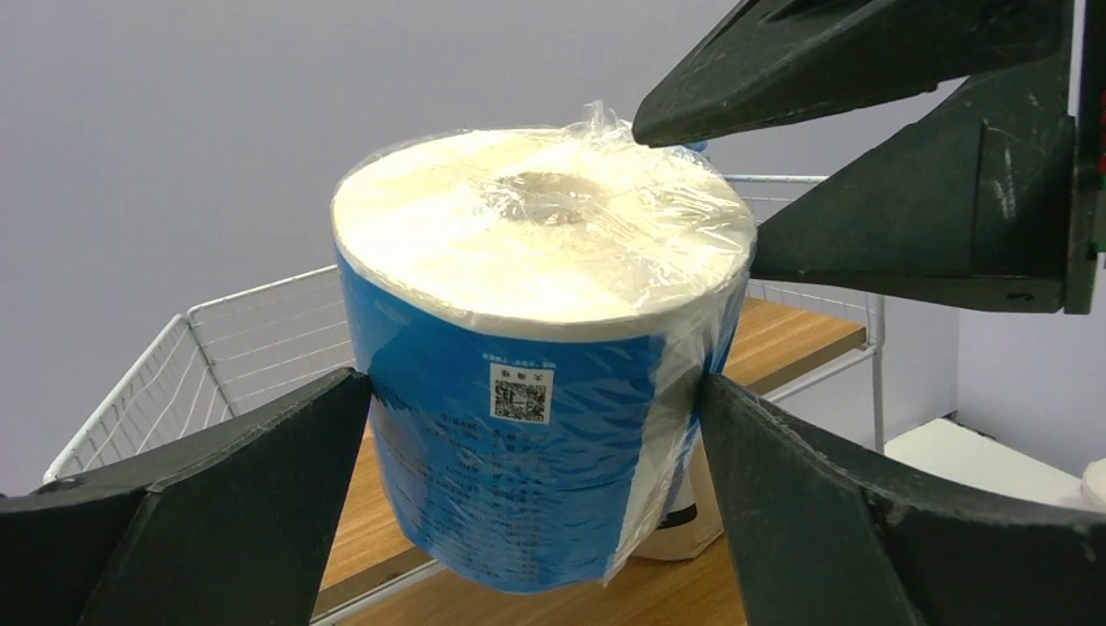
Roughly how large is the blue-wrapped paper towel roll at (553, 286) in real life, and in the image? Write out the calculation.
Physical size ≈ 12.7 cm
Edges: (522, 129), (611, 576)
Size in the image = √((611 − 522)² + (576 − 129)²) = 456 px
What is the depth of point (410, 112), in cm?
47.8
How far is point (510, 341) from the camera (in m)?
0.108
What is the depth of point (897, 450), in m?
0.767
